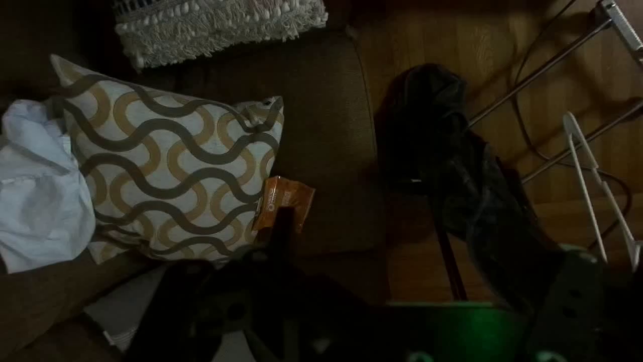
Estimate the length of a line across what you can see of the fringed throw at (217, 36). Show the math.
Actual span ≈ 39.1 cm
Endpoints: (118, 36), (298, 36)
Span in the image = 298 - 118 = 180 px
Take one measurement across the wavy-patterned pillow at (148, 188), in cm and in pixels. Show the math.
Actual span ≈ 37.8 cm
Endpoints: (137, 250), (166, 91)
Span in the image = sqrt((166 - 137)^2 + (250 - 91)^2) = 162 px
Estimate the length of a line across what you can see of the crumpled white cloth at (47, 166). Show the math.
Actual span ≈ 32.6 cm
Endpoints: (47, 107), (47, 265)
Span in the image = 265 - 107 = 158 px
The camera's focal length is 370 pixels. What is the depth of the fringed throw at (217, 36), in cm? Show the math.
Depth = focal length * actual span / span in the image = 370 * 39.1 / 180 = 80.4 cm
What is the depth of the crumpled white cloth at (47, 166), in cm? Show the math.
Depth = focal length * actual span / span in the image = 370 * 32.6 / 158 = 76.3 cm
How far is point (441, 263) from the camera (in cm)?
139.7
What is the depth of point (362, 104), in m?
0.842
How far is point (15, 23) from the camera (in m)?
0.751
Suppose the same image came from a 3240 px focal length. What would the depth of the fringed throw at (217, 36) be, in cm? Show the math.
Depth = focal length * actual span / span in the image = 3240 * 39.1 / 180 = 703.8 cm
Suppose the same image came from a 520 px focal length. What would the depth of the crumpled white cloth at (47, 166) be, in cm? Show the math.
Depth = focal length * actual span / span in the image = 520 * 32.6 / 158 = 107.3 cm
